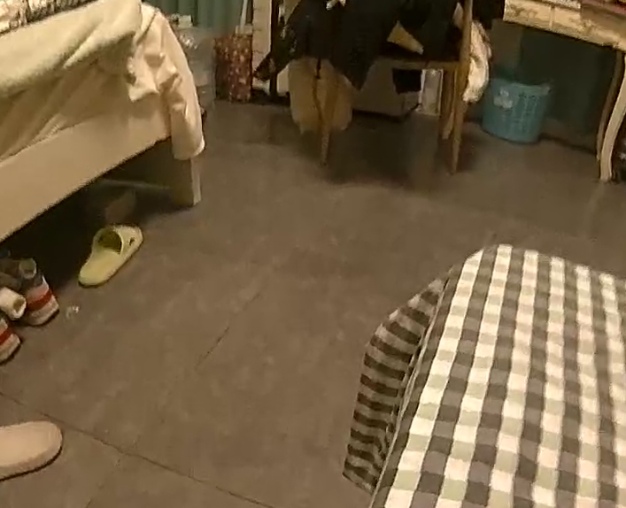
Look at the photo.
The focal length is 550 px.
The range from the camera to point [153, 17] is 122 cm.
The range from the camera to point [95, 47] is 100 cm.
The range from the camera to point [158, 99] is 129 cm.
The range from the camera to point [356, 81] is 165 cm.
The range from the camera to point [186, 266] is 130 cm.
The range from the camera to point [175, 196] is 158 cm.
